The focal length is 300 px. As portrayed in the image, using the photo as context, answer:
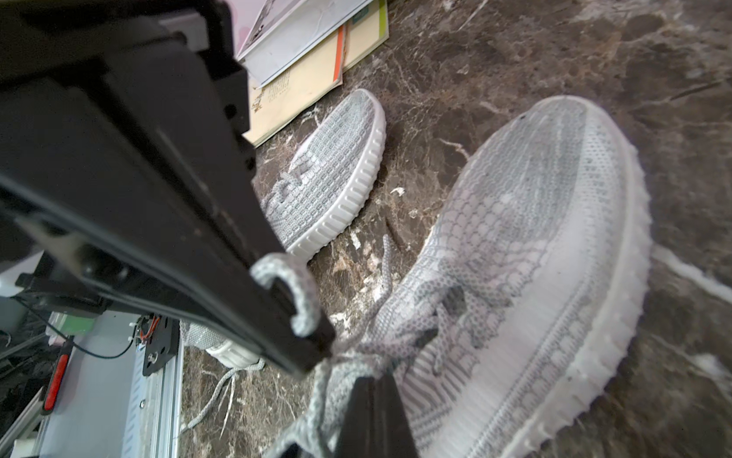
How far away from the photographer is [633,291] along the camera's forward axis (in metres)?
0.11

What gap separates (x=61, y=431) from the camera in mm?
541

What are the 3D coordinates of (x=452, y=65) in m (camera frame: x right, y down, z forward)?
(0.071, -0.124, 0.238)

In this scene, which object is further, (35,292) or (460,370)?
(35,292)

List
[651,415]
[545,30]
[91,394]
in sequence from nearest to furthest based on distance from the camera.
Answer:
[651,415]
[545,30]
[91,394]

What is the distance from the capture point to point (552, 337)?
11.1 cm

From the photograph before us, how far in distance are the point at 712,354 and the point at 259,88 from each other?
1.661ft

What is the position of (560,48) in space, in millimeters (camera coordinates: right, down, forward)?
(124, -107, 185)

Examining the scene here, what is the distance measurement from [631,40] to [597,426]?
0.606 feet

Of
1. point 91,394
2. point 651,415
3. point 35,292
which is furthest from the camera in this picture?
point 91,394

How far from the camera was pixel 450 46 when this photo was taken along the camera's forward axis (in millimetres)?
246

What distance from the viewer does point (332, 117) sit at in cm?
25.9

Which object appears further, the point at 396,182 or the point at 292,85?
the point at 292,85

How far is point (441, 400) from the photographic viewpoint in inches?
4.67

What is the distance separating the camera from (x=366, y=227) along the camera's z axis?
0.790ft

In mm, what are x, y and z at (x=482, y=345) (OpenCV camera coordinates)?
(47, 44, 120)

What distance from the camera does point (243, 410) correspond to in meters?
0.26

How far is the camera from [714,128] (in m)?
0.13

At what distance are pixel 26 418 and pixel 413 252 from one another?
0.97 m

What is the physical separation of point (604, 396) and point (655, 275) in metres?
0.05

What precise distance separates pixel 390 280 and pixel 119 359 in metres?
0.51

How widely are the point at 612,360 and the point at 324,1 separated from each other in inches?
15.25

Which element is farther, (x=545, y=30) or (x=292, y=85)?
(x=292, y=85)
